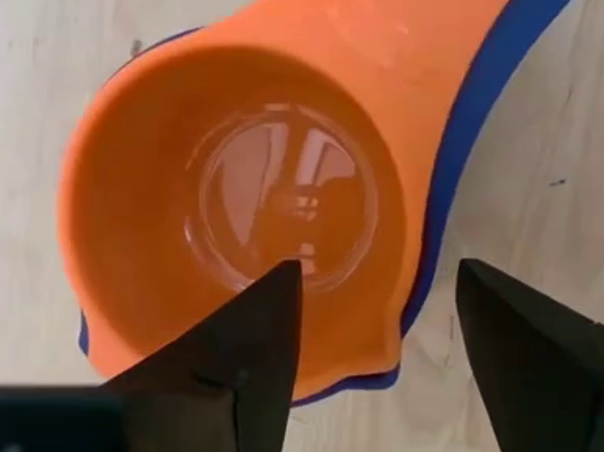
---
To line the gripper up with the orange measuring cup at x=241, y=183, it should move 0.035 m left and 0.015 m up.
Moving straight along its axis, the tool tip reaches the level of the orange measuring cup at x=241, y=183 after 0.029 m.
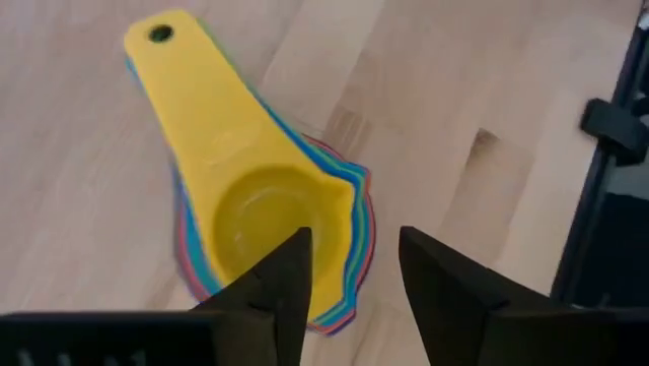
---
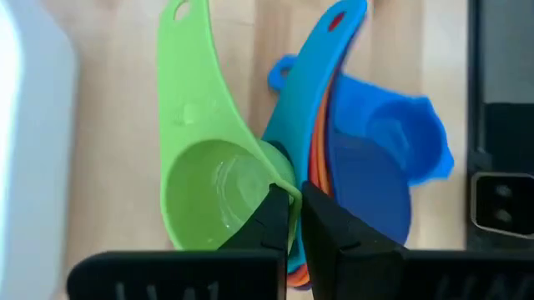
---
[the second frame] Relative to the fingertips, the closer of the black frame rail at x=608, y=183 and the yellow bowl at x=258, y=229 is the yellow bowl.
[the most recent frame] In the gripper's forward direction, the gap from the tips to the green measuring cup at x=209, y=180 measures 0.014 m.
